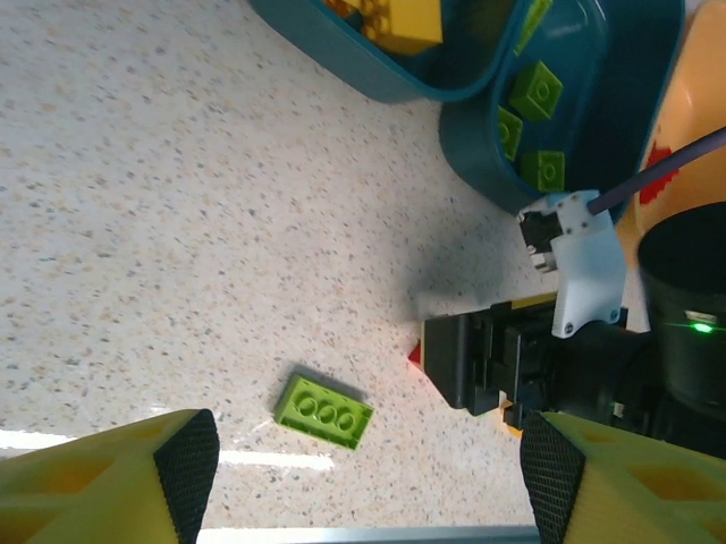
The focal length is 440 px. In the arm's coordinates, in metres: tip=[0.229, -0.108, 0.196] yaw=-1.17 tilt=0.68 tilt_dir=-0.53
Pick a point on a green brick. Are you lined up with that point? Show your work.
Green brick: at (311, 408)
Going straight down, the gripper lands at: (194, 307)
Gap right in the picture ≈ 0.068 m
Gap up in the picture ≈ -0.070 m
Picture right, in the arm's axes = (cos(yaw), sin(yaw)) = (cos(-1.17), sin(-1.17)) = (0.390, -0.921)
Picture up, in the arm's axes = (-sin(yaw), cos(yaw)) = (0.921, 0.390)
Move = gap right × picture right + gap up × picture up = 0.068 × (0.390, -0.921) + (-0.070) × (0.921, 0.390) = (-0.038, -0.090) m
Target = tip + move = (0.229, -0.108) + (-0.038, -0.090) = (0.191, -0.198) m
Length of the move = √((-0.038)² + (-0.090)²) = 0.098 m
Lined up (within 0.02 m)? 0.098 ≥ 0.02, so no
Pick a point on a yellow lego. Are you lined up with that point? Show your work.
Yellow lego: at (404, 27)
Going straight down, the gripper lands at: (194, 307)
Gap right in the picture ≈ 0.118 m
Gap up in the picture ≈ 0.166 m
Picture right, in the arm's axes = (cos(yaw), sin(yaw)) = (cos(-1.17), sin(-1.17)) = (0.390, -0.921)
Picture up, in the arm's axes = (-sin(yaw), cos(yaw)) = (0.921, 0.390)
Move = gap right × picture right + gap up × picture up = 0.118 × (0.390, -0.921) + 0.166 × (0.921, 0.390) = (0.199, -0.044) m
Target = tip + move = (0.229, -0.108) + (0.199, -0.044) = (0.428, -0.152) m
Length of the move = √(0.199² + (-0.044)²) = 0.204 m
Lined up (within 0.02 m)? 0.204 ≥ 0.02, so no
